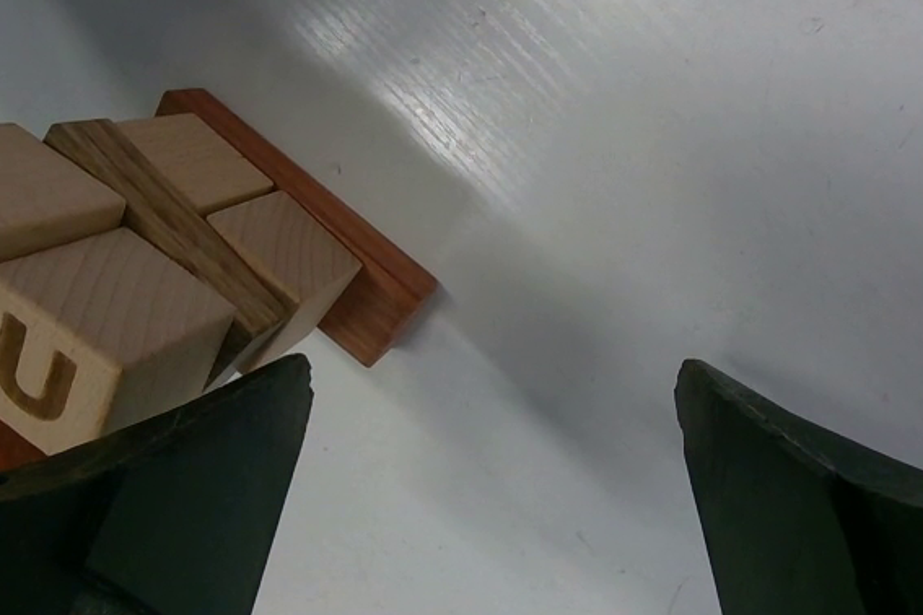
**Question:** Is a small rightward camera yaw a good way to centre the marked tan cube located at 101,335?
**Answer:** no

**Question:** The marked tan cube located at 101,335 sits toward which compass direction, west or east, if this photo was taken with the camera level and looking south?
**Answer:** east

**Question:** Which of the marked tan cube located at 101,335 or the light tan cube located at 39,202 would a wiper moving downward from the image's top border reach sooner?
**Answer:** the light tan cube

